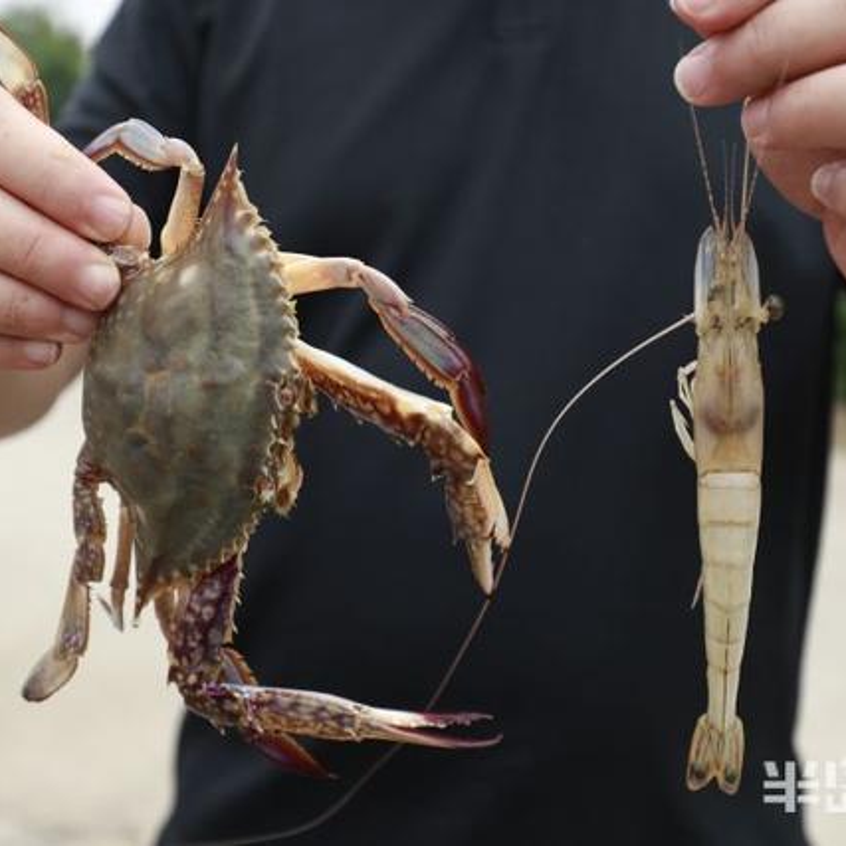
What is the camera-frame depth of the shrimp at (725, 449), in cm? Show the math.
Edge pixels: (742, 151), (696, 789)
Real size across the line of sight ~ 16.5 cm
Apparent size = sqrt((742 - 696)**2 + (789 - 151)**2) = 640 px
Focal length ~ 1510 px
Distance from the camera = focal length * real size / apparent size = 1510 * 16.5 / 640 = 38.9 cm
